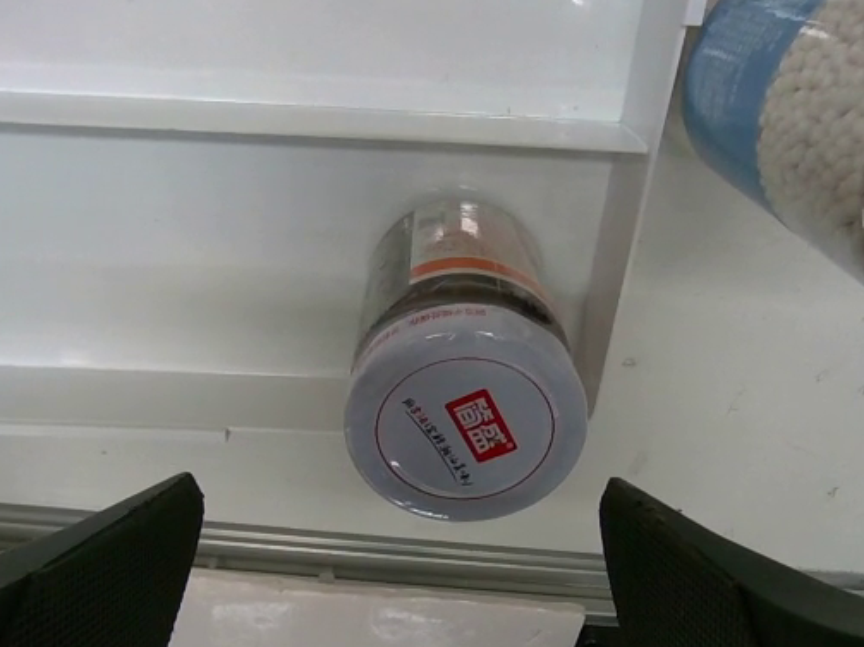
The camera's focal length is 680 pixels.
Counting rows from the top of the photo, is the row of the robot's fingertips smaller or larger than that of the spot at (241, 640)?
smaller
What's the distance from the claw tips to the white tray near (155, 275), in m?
0.149
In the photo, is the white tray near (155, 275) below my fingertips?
no
